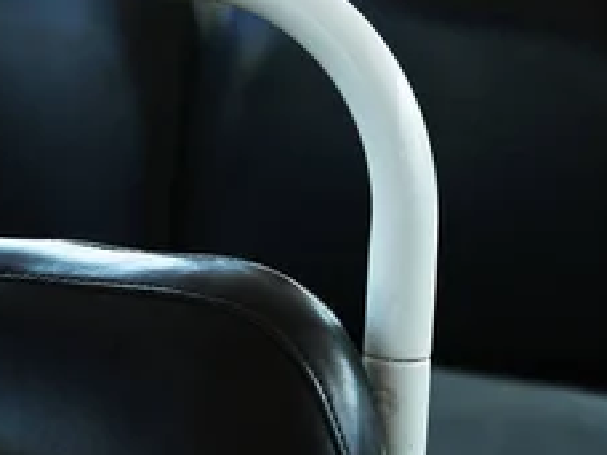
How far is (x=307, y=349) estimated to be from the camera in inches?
31.9

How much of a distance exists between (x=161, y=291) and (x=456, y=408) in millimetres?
1191

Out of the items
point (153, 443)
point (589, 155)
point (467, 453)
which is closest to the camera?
point (153, 443)

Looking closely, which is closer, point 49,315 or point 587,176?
point 49,315

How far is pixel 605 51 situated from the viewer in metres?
1.62

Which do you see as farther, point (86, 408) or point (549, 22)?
point (549, 22)

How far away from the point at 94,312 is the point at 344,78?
0.16 meters

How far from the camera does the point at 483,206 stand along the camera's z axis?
166 centimetres

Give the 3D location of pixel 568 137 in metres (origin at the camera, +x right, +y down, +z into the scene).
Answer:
(0.22, -0.07, 1.64)

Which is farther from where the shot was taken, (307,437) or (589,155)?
(589,155)

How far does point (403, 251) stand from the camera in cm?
90

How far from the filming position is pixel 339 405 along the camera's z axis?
81 centimetres

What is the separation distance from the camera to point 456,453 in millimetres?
2046

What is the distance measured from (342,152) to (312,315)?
853 mm

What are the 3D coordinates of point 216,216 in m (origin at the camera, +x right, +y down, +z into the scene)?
(-0.07, -0.01, 1.73)

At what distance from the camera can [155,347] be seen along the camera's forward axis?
2.63 ft

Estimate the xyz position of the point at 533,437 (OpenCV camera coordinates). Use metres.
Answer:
(0.24, 0.22, 2.09)

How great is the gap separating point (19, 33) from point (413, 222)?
1.05m

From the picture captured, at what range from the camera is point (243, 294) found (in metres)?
0.82

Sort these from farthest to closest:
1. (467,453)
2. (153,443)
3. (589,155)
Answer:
(467,453), (589,155), (153,443)

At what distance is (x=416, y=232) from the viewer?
2.93 feet

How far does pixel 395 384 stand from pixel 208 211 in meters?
0.84

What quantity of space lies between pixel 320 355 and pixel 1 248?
0.15 m
